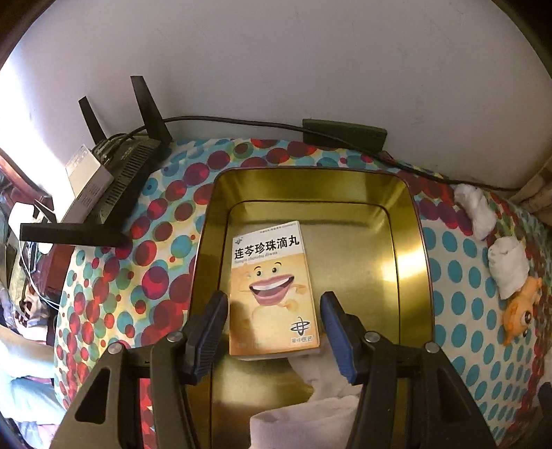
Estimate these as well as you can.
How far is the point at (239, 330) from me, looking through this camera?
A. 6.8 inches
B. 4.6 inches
B. 4.6 inches
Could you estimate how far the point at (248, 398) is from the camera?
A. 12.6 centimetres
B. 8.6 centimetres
A. 12.6 centimetres
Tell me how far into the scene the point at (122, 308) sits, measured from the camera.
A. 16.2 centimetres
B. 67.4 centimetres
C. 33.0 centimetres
A. 16.2 centimetres
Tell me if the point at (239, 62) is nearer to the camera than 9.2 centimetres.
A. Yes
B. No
B. No
